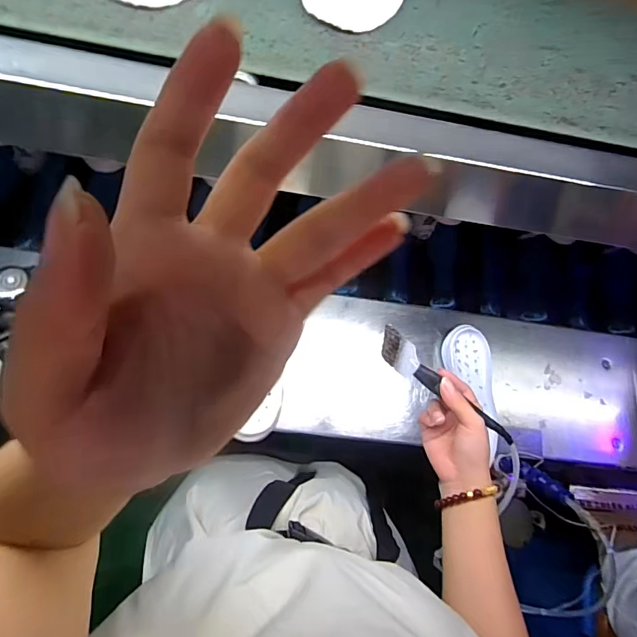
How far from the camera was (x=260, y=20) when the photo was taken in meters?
0.388

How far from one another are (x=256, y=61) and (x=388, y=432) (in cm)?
53.3

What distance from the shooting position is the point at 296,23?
394 millimetres

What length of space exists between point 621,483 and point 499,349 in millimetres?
395

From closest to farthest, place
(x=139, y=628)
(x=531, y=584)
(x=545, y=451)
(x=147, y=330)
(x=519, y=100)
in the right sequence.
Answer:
(x=147, y=330), (x=139, y=628), (x=519, y=100), (x=545, y=451), (x=531, y=584)

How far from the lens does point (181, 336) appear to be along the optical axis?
0.134 m

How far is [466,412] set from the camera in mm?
444

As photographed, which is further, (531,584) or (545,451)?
(531,584)

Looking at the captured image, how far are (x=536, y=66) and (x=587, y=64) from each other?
2.39 inches

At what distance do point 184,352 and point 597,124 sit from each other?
0.465 meters

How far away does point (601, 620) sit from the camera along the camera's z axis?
32.09 inches

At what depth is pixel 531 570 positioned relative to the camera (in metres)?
1.064

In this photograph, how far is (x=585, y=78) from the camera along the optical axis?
43.4 centimetres

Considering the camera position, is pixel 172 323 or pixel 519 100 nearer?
pixel 172 323

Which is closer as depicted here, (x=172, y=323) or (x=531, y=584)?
(x=172, y=323)

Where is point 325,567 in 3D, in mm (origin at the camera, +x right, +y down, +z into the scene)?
(4, 161, 299)

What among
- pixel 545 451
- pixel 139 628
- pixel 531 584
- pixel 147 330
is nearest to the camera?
pixel 147 330

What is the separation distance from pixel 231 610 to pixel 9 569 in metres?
0.112

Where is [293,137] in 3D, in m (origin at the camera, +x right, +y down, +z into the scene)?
(-0.008, -0.054, 0.132)

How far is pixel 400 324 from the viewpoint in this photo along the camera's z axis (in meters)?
0.756

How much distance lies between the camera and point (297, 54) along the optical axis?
384 mm

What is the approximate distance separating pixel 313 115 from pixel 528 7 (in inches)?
18.20

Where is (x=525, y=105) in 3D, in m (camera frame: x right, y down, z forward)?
(0.197, -0.204, 0.411)
